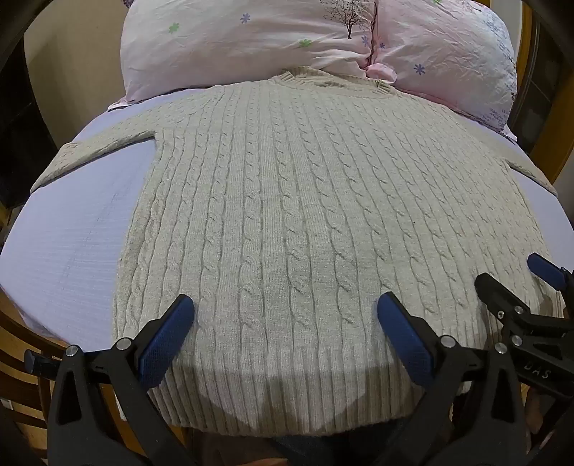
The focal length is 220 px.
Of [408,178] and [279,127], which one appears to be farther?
[279,127]

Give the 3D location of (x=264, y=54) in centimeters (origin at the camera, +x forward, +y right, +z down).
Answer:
(24.5, -2.9, -26.1)

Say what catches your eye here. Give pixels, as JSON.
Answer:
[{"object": "cream cable-knit sweater", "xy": [287, 215]}, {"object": "lilac bed sheet", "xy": [65, 244]}]

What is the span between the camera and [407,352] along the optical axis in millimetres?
72

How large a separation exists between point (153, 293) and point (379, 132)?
0.760 ft

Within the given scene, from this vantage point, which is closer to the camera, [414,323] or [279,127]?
[414,323]

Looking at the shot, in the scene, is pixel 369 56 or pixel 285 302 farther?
pixel 369 56

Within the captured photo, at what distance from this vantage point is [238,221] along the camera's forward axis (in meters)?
0.128

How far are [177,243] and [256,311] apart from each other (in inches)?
2.40

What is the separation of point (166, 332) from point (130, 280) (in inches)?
2.13

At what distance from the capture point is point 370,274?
0.368 feet

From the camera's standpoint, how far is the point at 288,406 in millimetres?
79

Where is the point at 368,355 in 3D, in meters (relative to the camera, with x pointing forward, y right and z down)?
(0.090, 0.040, 0.059)

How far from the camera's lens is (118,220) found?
14.0 centimetres

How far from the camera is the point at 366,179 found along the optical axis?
0.151 metres

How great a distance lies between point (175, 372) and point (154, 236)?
8.1 cm

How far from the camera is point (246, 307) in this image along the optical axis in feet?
0.335

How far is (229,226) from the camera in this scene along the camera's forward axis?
0.127 meters
